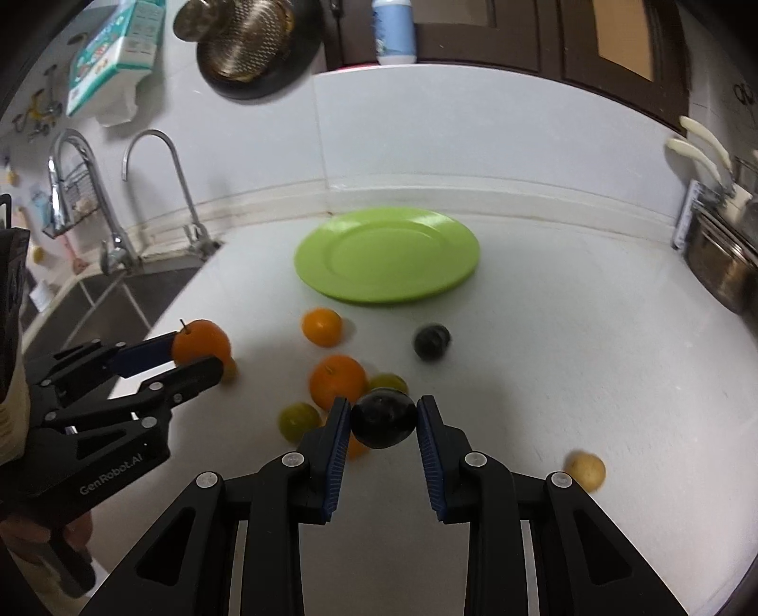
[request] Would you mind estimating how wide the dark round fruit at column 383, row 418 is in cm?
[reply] 2.8
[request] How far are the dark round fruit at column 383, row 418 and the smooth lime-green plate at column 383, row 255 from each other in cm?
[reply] 26.1
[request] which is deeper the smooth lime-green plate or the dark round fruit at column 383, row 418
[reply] smooth lime-green plate
